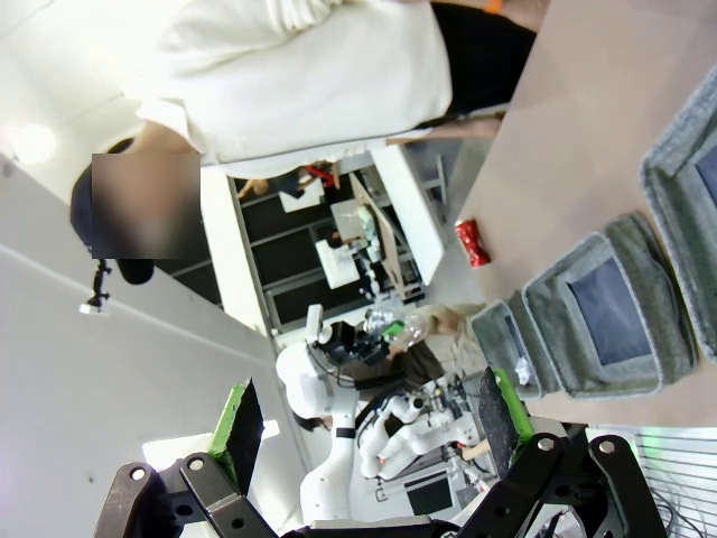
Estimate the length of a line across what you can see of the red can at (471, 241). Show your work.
Real size ~ 12.0 cm
Endpoints: (463, 220), (481, 265)
Size in the image = sqrt((481 - 463)**2 + (265 - 220)**2) = 48 px
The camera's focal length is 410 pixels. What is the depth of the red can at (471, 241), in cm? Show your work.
Depth = focal length * real size / size in the image = 410 * 12.0 / 48 = 102.5 cm
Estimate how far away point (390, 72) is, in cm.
63.7
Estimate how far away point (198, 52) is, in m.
0.53
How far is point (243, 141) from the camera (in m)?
0.66
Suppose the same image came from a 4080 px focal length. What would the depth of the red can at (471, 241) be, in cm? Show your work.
Depth = focal length * real size / size in the image = 4080 * 12.0 / 48 = 1020.0 cm
